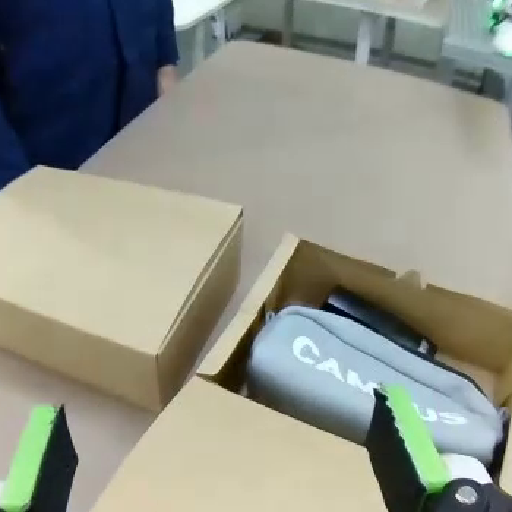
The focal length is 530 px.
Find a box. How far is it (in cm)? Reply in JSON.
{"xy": [95, 277], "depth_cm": 42.4}
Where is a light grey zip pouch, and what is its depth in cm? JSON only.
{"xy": [316, 367], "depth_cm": 38.8}
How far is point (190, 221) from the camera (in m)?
0.475
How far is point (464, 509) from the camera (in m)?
0.082
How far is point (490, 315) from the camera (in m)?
0.427
